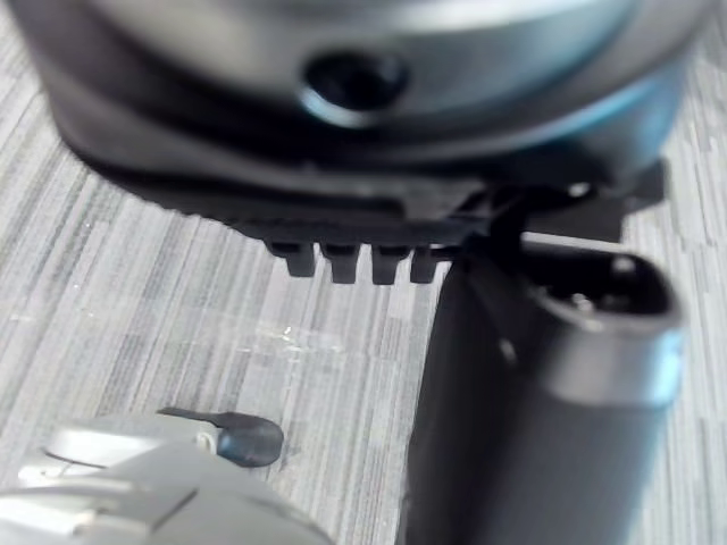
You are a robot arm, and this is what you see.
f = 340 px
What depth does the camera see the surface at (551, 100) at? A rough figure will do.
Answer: 0.04 m
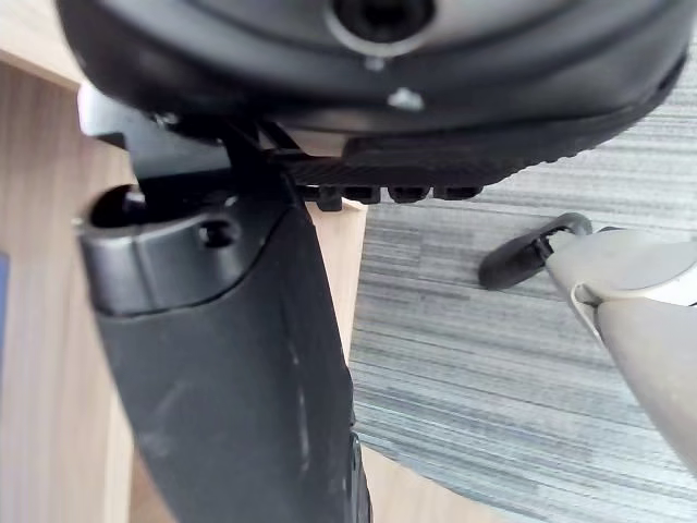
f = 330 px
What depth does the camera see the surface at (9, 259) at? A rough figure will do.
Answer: 0.21 m
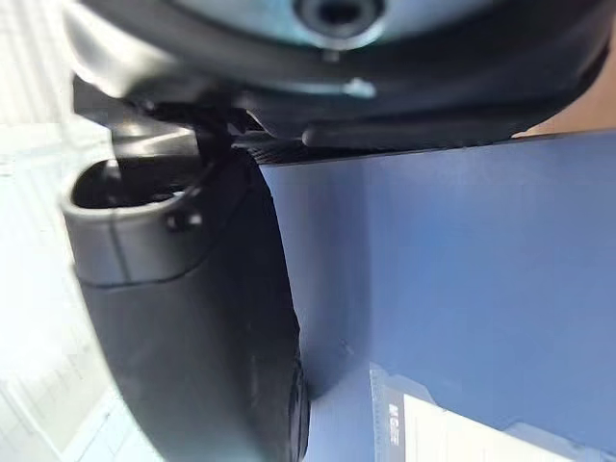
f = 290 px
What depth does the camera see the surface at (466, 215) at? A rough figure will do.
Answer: 0.11 m
